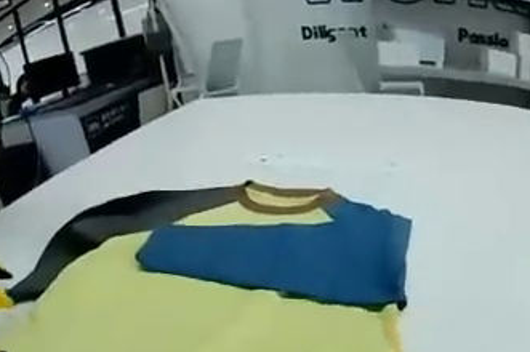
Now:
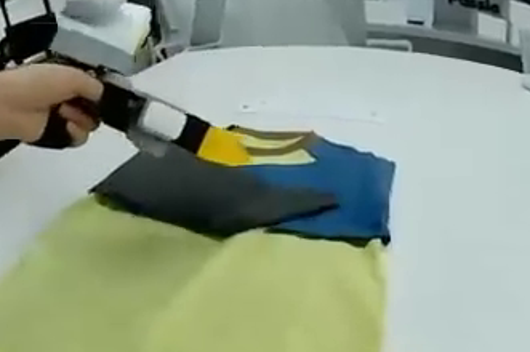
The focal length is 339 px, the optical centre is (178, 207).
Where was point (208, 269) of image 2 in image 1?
[225, 332]
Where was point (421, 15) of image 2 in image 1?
[433, 54]
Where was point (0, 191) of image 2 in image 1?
[15, 236]
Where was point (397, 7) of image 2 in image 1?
[410, 48]
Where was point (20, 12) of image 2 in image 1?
[38, 49]
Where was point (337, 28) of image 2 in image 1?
[351, 70]
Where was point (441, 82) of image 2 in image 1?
[455, 128]
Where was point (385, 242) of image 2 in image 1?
[400, 307]
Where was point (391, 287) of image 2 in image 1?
[405, 350]
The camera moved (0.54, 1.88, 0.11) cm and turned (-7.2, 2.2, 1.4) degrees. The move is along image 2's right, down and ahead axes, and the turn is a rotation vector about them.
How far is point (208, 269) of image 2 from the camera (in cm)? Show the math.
In image 1: (225, 332)
Lens distortion: too large to triangulate
Estimated depth: about 28.1 cm
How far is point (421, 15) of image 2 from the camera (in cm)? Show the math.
In image 1: (433, 54)
Lens distortion: too large to triangulate
Estimated depth: about 146.1 cm
